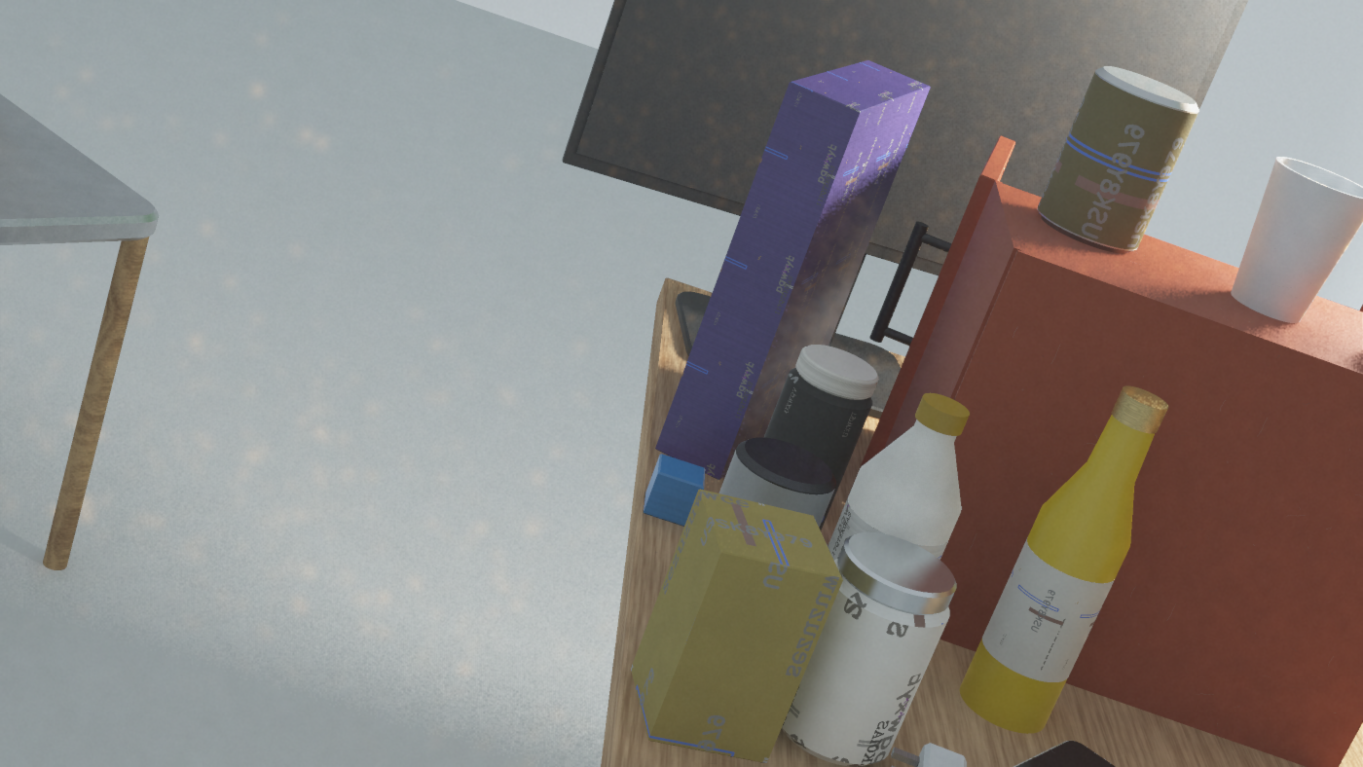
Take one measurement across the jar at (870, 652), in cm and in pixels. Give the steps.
True span ≈ 6.3 cm
Opposite edges: (820, 636), (924, 669)
Apparent span = sqrt((924 - 820)^2 + (669 - 636)^2) = 109 px
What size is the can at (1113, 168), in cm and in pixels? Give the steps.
True span ≈ 11.7 cm
Opposite edges: (1082, 241), (1152, 79)
Apparent span = sqrt((1152 - 1082)^2 + (241 - 79)^2) = 176 px
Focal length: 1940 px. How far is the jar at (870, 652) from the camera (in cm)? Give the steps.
Distance = focal length * true span / apparent span = 1940 * 6.3 / 109 = 112.1 cm
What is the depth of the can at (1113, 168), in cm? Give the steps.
Distance = focal length * true span / apparent span = 1940 * 11.7 / 176 = 129.0 cm
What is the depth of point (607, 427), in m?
3.211
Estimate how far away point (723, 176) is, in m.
1.672
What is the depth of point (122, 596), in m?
2.278
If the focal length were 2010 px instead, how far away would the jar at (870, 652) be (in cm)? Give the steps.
Distance = focal length * true span / apparent span = 2010 * 6.3 / 109 = 116.2 cm
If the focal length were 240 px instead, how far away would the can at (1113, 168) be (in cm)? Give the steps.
Distance = focal length * true span / apparent span = 240 * 11.7 / 176 = 16.0 cm
